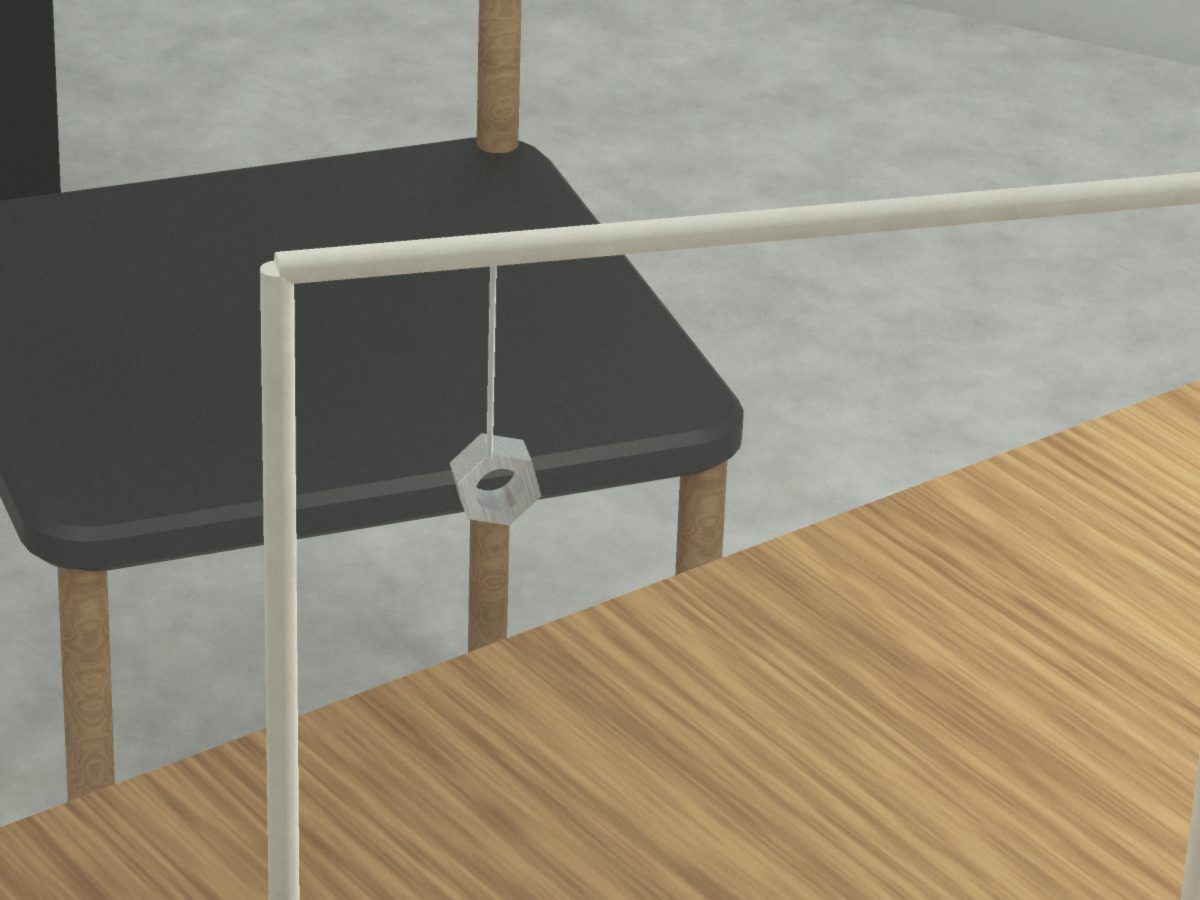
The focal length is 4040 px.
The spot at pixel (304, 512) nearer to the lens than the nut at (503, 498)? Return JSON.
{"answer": false}
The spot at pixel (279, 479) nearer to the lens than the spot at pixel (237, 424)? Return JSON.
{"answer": true}
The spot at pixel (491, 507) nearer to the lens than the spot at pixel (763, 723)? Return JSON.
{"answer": true}
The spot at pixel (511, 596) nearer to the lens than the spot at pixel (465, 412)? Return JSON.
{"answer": false}
